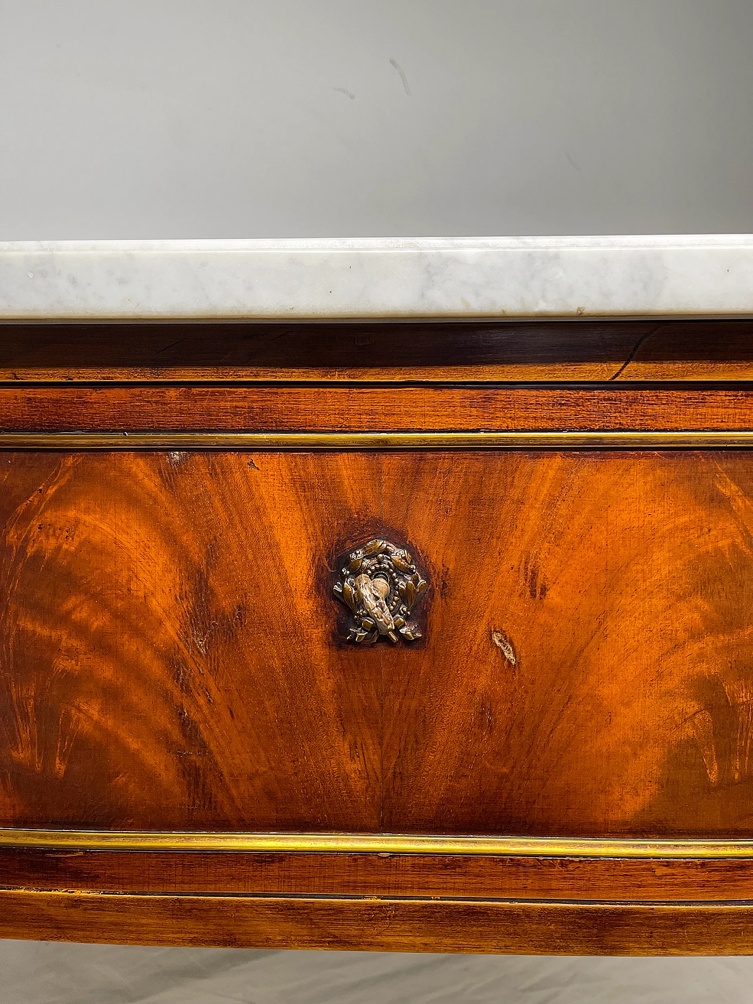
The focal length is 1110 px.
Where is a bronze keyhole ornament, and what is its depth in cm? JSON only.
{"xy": [380, 591], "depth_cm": 44.9}
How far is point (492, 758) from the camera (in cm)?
45.7
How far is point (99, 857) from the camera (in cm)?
47.1
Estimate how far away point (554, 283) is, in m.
0.422
